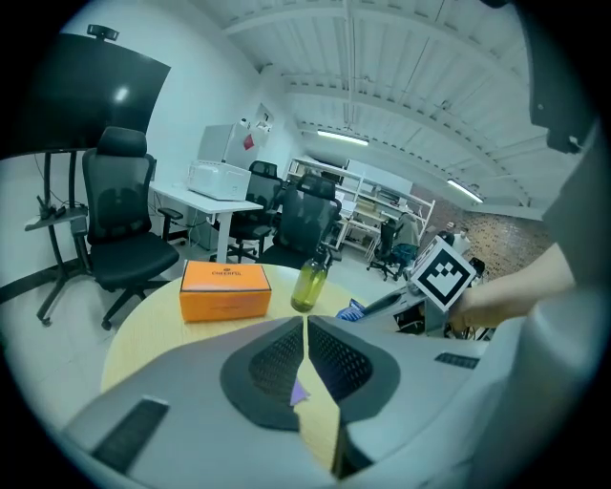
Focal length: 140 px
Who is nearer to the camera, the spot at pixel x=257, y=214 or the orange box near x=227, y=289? the orange box near x=227, y=289
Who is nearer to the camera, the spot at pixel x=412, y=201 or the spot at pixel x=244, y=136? the spot at pixel x=244, y=136
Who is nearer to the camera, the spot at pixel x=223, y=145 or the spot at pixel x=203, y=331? the spot at pixel x=203, y=331
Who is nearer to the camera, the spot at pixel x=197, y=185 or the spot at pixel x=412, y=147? the spot at pixel x=197, y=185
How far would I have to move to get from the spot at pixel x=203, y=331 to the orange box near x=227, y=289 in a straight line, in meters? Looks like 0.10 meters.
